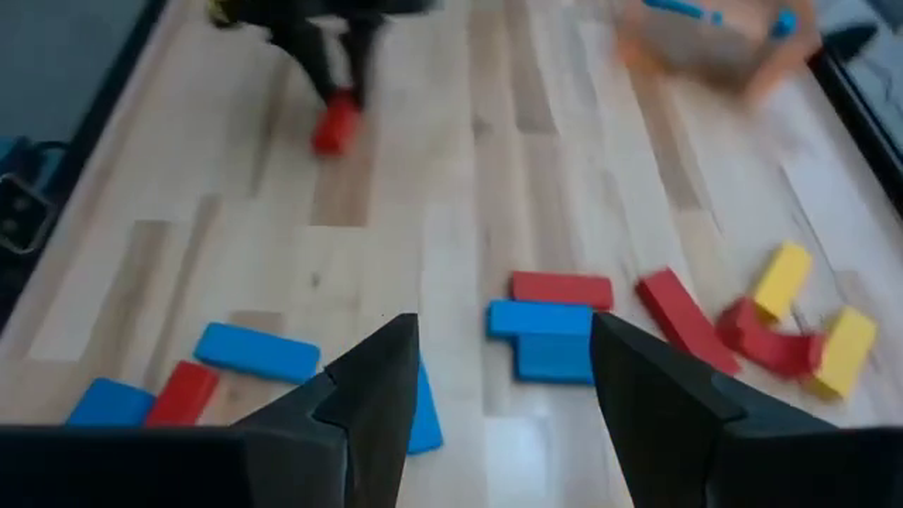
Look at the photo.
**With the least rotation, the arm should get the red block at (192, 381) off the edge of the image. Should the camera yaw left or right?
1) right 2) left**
1) right

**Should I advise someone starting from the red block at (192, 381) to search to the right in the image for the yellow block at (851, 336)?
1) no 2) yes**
2) yes

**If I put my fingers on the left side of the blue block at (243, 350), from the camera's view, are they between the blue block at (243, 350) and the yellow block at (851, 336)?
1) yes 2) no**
2) no

